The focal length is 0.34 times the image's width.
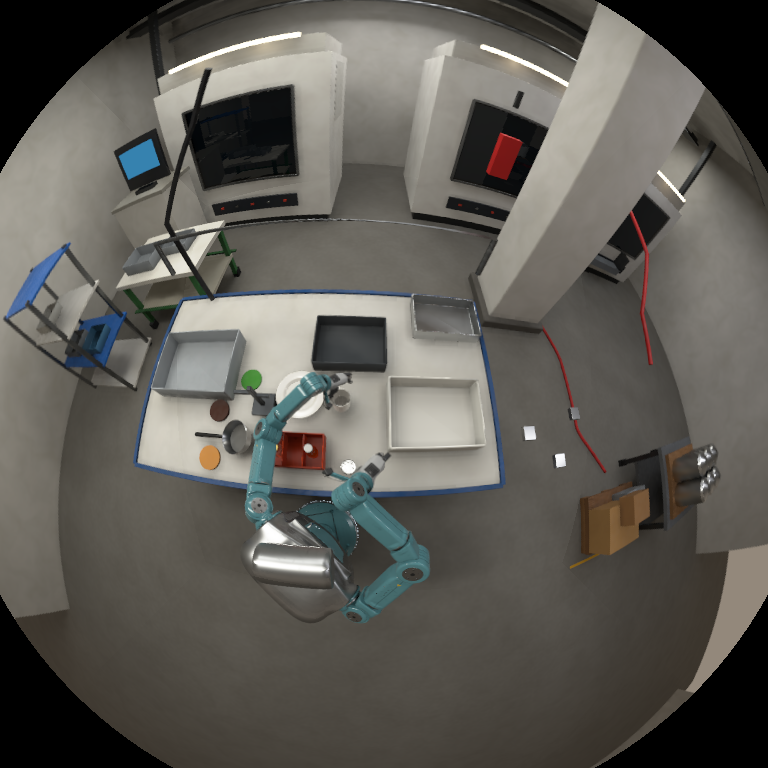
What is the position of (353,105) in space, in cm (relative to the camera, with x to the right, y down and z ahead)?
(-56.4, -515.3, 289.9)

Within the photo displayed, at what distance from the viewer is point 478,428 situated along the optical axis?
1.184m

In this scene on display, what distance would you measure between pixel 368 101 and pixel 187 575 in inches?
279.56

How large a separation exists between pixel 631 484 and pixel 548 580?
1.502 m

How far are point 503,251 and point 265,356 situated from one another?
2.278 m

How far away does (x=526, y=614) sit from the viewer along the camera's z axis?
4.912 ft

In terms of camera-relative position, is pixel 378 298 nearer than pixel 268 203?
Yes

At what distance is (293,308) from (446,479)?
1.220 m

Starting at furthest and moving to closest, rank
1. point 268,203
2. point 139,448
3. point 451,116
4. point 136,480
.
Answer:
point 268,203, point 451,116, point 136,480, point 139,448

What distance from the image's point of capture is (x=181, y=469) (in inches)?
39.12

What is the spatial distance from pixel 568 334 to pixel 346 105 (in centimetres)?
546.5

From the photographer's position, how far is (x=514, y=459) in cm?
209.3

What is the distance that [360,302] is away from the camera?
147.4 centimetres

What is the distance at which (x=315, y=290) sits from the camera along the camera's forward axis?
146.3 centimetres

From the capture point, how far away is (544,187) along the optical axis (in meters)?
1.369

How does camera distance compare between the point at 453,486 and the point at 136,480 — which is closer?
the point at 453,486

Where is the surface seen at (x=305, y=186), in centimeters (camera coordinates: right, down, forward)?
(-97.3, -244.9, 253.5)

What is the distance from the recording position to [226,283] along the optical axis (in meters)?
2.544

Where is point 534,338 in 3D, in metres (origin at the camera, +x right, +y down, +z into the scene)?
(1.730, -0.523, 2.667)

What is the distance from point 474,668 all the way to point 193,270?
3756 mm

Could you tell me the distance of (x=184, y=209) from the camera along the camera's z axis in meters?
2.013

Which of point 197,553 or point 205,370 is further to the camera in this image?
point 197,553

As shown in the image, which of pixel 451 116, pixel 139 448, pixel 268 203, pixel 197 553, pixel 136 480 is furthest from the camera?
pixel 268 203
